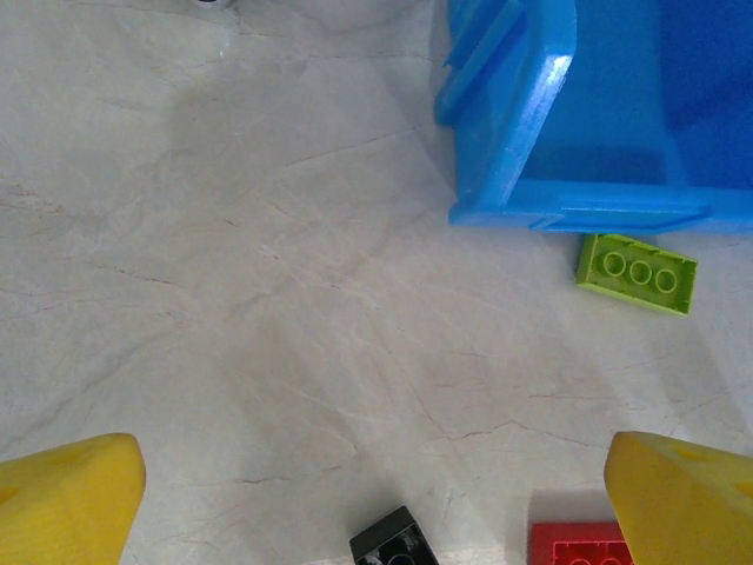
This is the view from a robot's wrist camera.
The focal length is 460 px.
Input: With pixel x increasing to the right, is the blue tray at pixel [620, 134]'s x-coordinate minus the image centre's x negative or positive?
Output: Positive
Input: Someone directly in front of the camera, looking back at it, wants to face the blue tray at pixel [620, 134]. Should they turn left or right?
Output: Left
